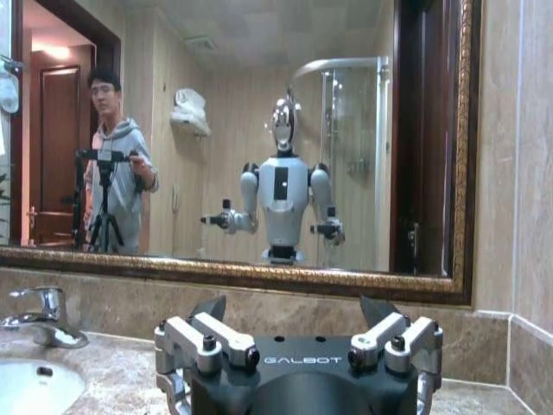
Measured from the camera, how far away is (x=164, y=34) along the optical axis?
2.01m

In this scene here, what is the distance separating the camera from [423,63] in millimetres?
1293

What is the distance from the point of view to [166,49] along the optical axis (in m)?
2.03

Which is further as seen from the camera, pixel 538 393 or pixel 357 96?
pixel 357 96

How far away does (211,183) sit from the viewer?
2531 millimetres

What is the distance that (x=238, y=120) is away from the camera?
252.3 cm

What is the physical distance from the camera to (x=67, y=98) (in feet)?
5.93

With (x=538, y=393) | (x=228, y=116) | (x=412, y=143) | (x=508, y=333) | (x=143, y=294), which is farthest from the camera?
(x=228, y=116)

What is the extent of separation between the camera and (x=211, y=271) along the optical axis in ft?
2.40

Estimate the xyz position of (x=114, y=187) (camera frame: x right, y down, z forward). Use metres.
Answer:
(-0.874, -0.107, 1.493)

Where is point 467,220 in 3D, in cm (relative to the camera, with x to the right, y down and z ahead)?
(43.5, 1.2, 63.9)

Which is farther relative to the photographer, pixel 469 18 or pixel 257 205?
pixel 257 205

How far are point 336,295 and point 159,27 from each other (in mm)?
1960

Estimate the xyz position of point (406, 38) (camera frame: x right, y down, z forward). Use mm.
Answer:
(630, -646, 1368)

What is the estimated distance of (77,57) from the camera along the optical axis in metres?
1.81

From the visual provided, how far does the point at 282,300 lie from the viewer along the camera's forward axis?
2.344ft

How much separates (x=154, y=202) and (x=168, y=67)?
2.514 ft

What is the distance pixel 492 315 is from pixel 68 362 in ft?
3.29

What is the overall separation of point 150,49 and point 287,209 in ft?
4.44

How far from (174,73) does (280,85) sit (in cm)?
86.9

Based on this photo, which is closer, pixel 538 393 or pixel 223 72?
pixel 538 393

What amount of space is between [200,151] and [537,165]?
2311 millimetres

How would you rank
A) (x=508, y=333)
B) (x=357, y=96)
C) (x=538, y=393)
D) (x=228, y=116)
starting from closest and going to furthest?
(x=538, y=393)
(x=508, y=333)
(x=357, y=96)
(x=228, y=116)
